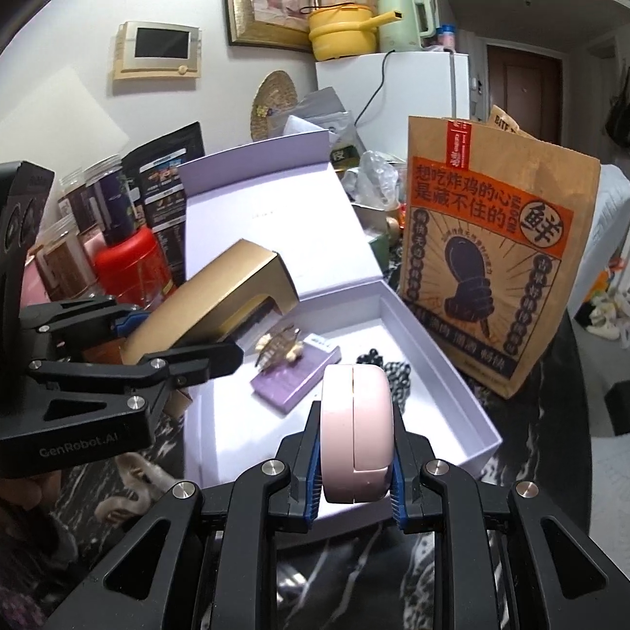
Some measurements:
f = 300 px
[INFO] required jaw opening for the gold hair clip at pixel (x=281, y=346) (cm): 2.9
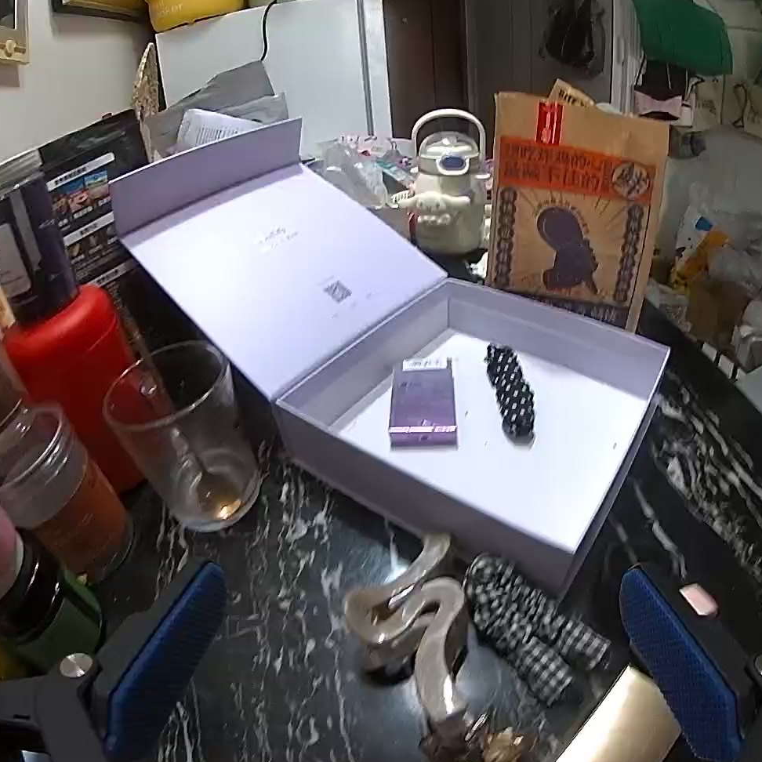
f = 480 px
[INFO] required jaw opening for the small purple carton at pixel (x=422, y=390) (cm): 5.0
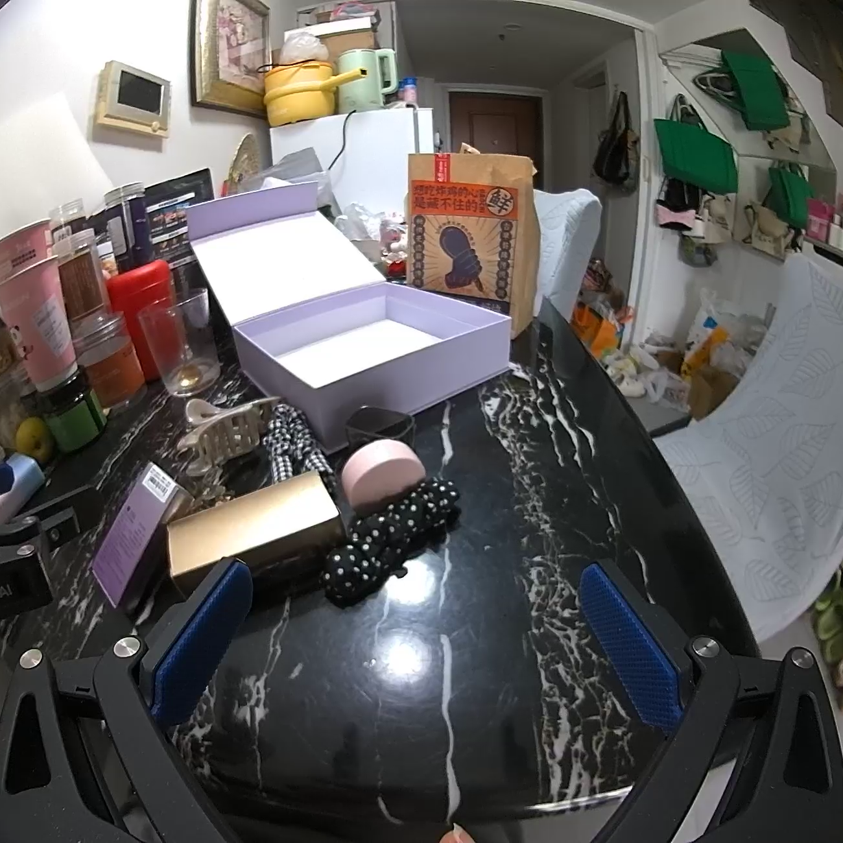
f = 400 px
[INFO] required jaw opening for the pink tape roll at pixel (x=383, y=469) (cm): 4.7
